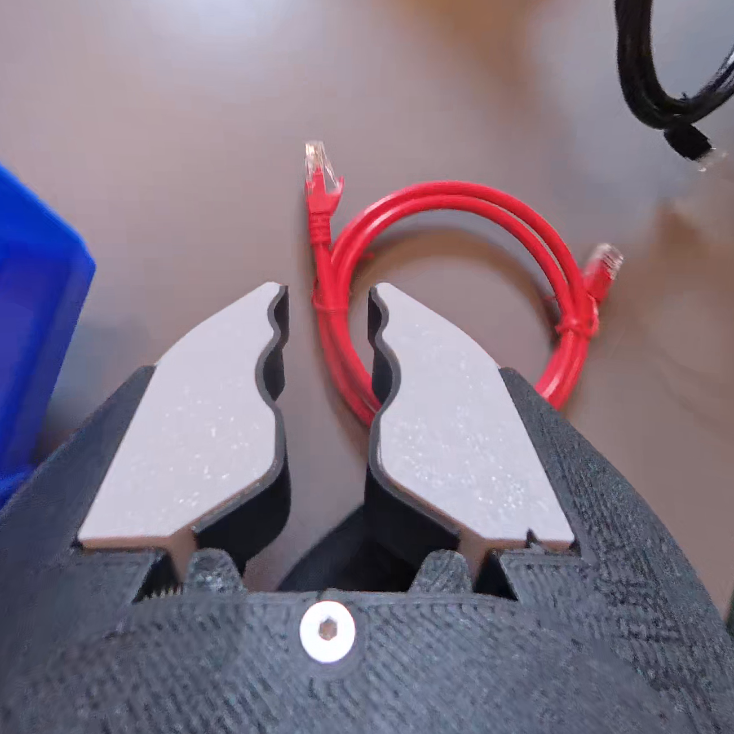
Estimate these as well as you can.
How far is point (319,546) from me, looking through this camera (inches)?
6.9 inches
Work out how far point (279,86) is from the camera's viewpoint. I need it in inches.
7.1 inches
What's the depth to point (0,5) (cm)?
14.4 centimeters
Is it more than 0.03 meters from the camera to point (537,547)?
yes
